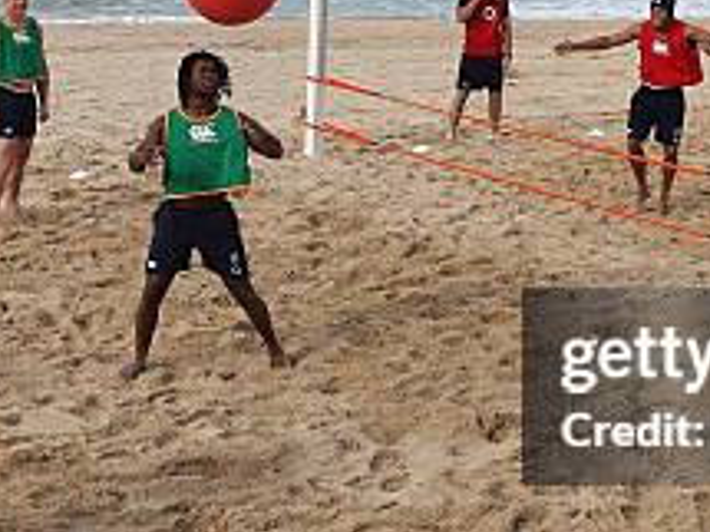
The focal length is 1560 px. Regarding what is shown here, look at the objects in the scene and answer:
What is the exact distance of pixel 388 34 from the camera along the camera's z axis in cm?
2064

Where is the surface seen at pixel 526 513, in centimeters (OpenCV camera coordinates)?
(57, 83, 526)

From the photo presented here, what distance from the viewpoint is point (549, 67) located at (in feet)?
54.2

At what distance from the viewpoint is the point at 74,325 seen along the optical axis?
7.17 meters

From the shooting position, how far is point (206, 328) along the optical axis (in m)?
7.16

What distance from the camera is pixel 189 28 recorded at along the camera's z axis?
2184 centimetres

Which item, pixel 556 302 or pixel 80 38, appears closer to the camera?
pixel 556 302

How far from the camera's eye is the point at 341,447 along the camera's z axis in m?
5.83

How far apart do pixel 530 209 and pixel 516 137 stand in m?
2.32

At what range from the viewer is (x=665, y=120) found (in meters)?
9.25

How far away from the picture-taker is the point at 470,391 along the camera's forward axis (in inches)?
252

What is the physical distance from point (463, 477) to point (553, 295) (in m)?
2.25

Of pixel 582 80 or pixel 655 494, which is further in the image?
pixel 582 80

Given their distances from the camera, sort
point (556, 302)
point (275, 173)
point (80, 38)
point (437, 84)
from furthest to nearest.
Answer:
point (80, 38) → point (437, 84) → point (275, 173) → point (556, 302)

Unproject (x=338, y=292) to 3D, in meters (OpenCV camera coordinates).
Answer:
(-0.08, 0.13, 7.72)

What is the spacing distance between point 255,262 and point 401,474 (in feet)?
9.30

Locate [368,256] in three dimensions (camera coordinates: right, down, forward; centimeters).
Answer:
(7, -5, 830)

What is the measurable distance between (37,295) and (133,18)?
16.8m

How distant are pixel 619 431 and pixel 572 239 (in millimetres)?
2786

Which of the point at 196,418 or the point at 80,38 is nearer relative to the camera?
the point at 196,418

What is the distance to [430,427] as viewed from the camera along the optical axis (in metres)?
6.02

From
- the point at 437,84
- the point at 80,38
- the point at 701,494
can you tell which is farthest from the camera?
the point at 80,38

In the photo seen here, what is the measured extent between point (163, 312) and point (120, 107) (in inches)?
254
